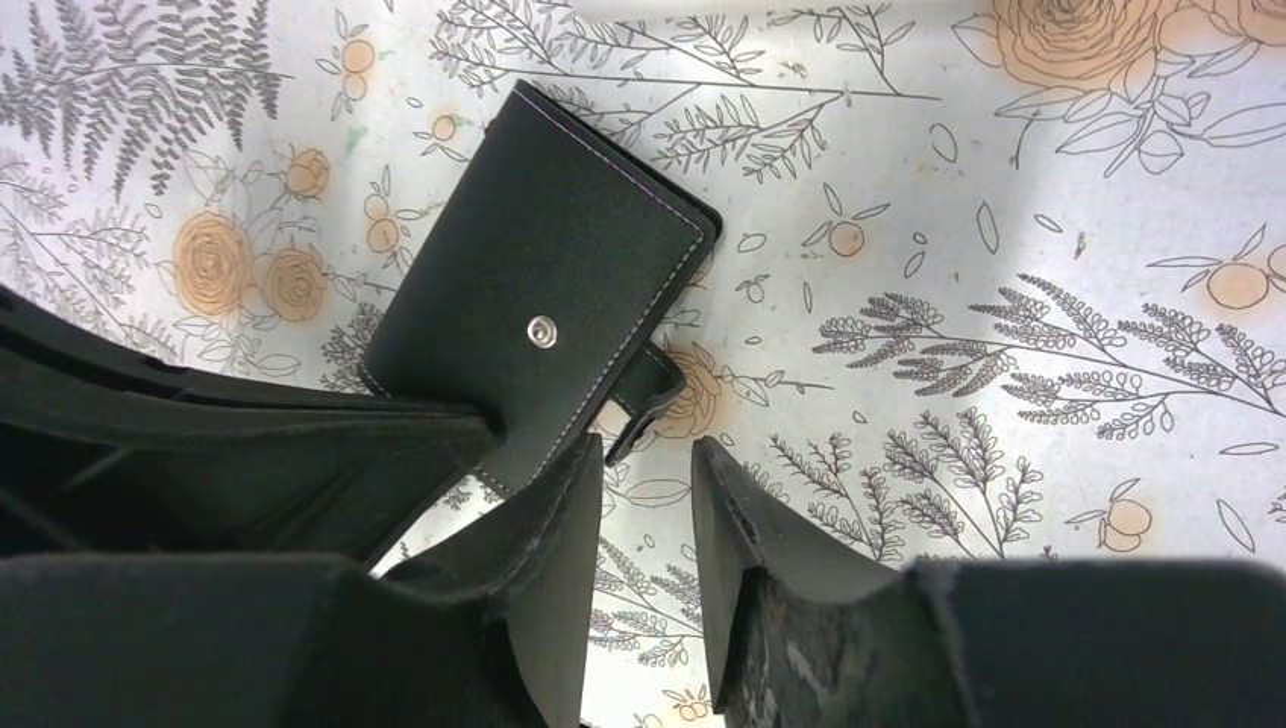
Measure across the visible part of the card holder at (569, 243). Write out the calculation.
Physical span ~ 8.7 cm
Opposite edges: (432, 230), (673, 397)
Span in pixels = sqrt((673 - 432)**2 + (397 - 230)**2) = 293 px
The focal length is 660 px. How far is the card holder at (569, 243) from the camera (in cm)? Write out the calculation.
Depth = focal length * physical span / span in pixels = 660 * 8.7 / 293 = 19.6 cm
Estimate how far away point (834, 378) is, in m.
0.180
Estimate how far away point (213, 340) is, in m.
0.249
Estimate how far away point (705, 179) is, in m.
0.187
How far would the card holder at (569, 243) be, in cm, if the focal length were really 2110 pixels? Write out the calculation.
Depth = focal length * physical span / span in pixels = 2110 * 8.7 / 293 = 62.7 cm
